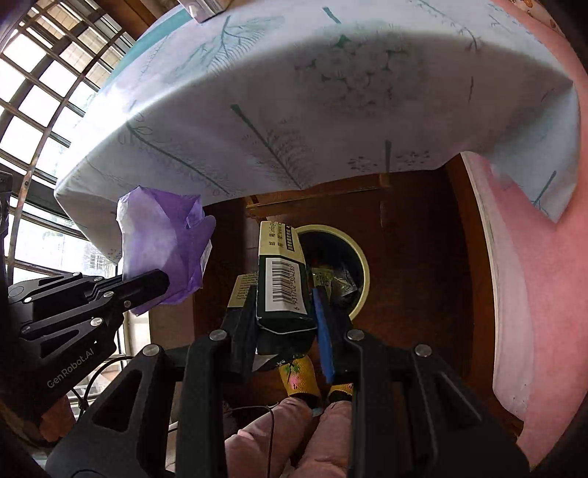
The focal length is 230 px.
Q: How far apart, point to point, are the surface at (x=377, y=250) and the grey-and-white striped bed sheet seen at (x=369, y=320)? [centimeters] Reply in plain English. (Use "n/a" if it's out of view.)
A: n/a
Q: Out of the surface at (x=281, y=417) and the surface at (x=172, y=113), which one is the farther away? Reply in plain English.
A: Checking the surface at (x=281, y=417) against the surface at (x=172, y=113), the farther from the camera turns out to be the surface at (x=281, y=417).
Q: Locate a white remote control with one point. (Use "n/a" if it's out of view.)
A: n/a
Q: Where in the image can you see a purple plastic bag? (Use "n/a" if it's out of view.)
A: (x=162, y=239)
